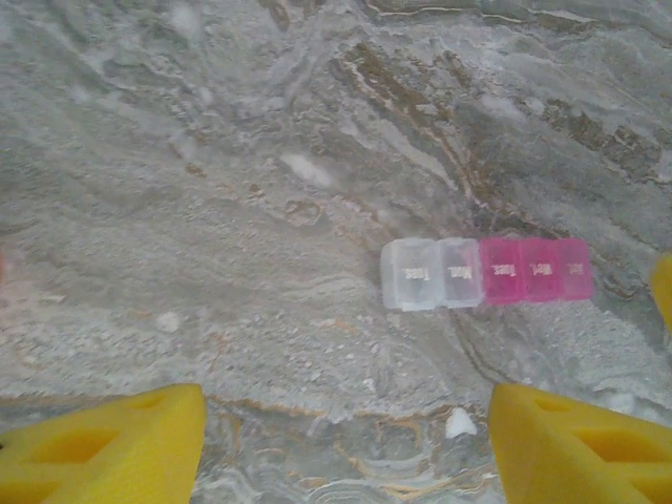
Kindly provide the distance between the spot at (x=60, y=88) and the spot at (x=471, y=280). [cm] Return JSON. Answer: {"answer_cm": 24.5}
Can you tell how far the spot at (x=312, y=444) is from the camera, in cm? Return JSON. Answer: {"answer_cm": 22.3}
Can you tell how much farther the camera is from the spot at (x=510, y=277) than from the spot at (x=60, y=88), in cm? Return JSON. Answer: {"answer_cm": 3.9}
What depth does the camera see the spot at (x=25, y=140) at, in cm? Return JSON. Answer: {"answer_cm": 20.3}
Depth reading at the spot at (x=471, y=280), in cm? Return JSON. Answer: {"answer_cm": 23.9}
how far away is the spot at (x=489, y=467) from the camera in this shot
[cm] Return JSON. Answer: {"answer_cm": 25.2}
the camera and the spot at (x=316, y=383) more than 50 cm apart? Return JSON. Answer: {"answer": false}
